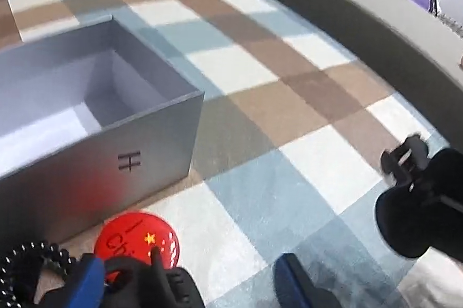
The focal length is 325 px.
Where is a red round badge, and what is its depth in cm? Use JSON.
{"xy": [138, 238], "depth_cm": 16.0}
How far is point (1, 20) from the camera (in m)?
0.30
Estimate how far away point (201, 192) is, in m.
0.19
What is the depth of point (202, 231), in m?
0.18
